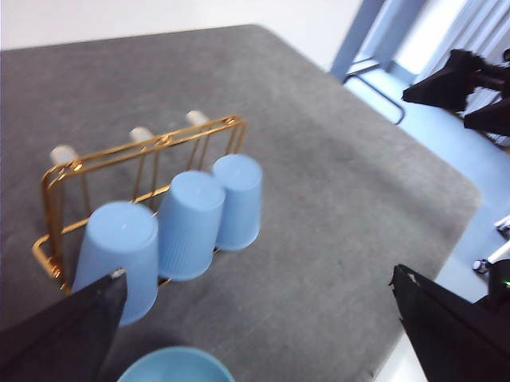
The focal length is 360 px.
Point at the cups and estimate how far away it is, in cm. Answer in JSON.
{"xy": [190, 223], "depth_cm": 36.2}
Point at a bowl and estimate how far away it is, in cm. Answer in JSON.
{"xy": [175, 366], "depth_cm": 36.1}
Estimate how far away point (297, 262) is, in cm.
55.2
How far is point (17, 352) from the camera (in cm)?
7.5
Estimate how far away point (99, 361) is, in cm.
10.6
